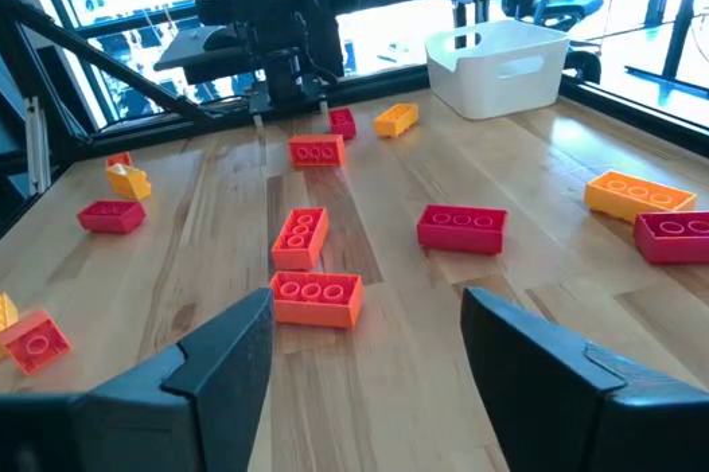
To move the red block at (462,229) farther from the frame's centre, would a left or right pan of the camera help?

left

Does the right side of the frame lie nearer to the red block at (462,229) than the left side does?

yes

